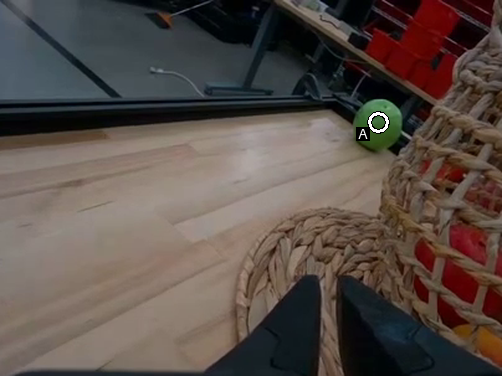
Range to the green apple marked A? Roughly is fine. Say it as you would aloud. six hundred sixty millimetres
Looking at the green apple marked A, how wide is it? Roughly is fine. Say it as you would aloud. eighty millimetres
